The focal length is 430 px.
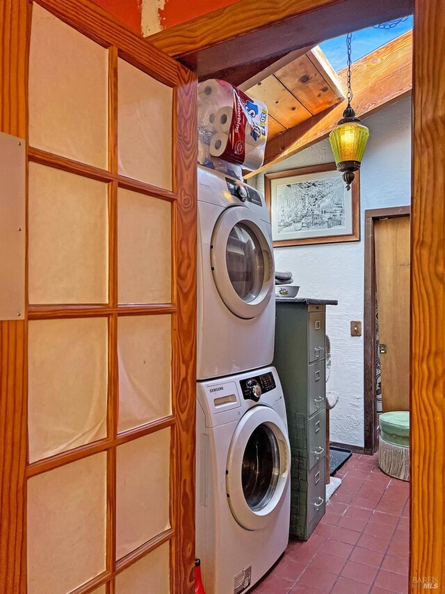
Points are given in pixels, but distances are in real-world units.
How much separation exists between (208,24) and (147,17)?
0.81ft

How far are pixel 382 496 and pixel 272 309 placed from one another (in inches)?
61.0

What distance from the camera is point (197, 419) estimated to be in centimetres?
165

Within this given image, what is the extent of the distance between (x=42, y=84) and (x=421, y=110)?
0.78m

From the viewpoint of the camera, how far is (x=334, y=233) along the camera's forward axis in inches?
137

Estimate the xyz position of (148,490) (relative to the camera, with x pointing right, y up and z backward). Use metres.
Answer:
(-0.20, -0.51, -1.13)

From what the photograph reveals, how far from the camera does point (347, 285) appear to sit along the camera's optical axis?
3434mm

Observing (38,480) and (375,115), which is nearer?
(38,480)

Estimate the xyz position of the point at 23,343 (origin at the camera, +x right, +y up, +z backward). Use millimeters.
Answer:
(-380, -89, -812)

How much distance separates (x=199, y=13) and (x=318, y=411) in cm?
195

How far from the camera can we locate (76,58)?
3.06 feet

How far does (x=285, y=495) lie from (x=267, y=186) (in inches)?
103

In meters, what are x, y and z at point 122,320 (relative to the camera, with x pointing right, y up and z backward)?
(-0.25, -0.06, -1.05)

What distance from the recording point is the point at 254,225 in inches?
78.2

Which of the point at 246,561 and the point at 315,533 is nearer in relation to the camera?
the point at 246,561

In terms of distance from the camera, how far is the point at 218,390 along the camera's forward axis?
5.57 feet

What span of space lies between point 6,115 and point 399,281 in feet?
10.4

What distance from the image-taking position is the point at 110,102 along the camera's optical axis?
39.8 inches

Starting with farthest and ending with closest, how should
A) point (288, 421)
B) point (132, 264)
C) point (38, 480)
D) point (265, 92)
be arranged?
point (265, 92), point (288, 421), point (132, 264), point (38, 480)

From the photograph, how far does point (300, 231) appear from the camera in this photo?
363cm

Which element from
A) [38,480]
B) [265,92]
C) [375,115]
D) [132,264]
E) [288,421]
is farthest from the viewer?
[375,115]

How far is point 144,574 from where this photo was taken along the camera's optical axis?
3.65ft
